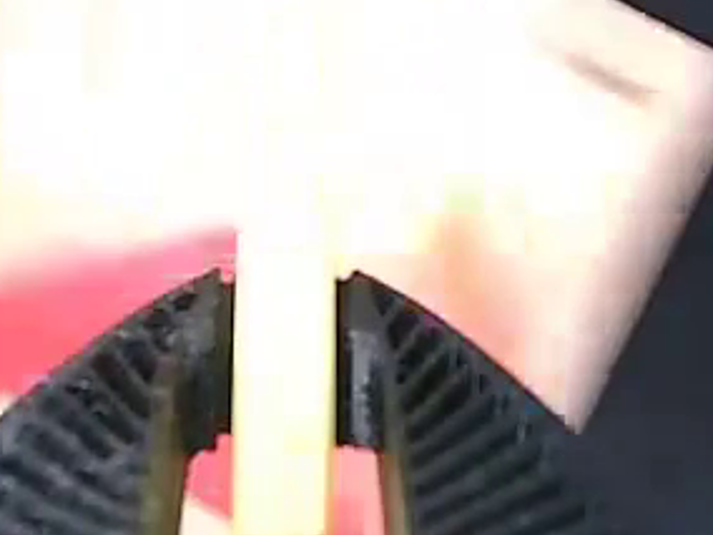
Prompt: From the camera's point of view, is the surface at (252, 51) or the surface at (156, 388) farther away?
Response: The farther one is the surface at (252, 51).

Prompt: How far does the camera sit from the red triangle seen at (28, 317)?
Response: The camera is 0.215 meters from the red triangle seen at (28, 317).

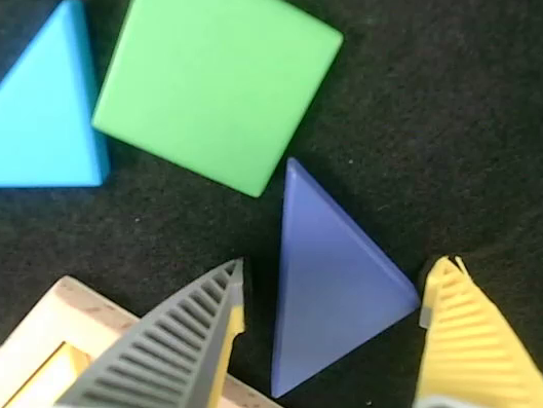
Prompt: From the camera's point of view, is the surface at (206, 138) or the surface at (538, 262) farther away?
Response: The farther one is the surface at (538, 262).

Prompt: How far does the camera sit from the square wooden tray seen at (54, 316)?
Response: The camera is 0.117 meters from the square wooden tray seen at (54, 316).

